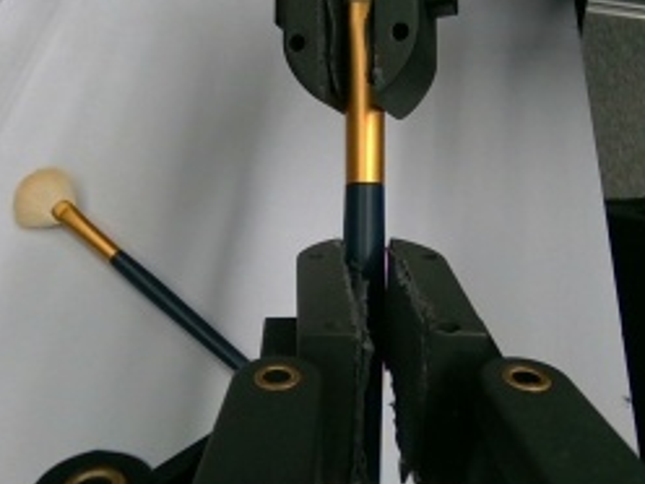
Out of the spot at pixel (529, 32) and the spot at pixel (232, 422), the one further from the camera is the spot at pixel (529, 32).
Measured in 3D, the distance from the spot at pixel (232, 422) to the spot at pixel (32, 467) is 16.2 cm.
The estimated depth of the spot at pixel (81, 89) from the camera is 26.3 cm.
From the lens, the spot at pixel (485, 376) is about 7.0 cm away.
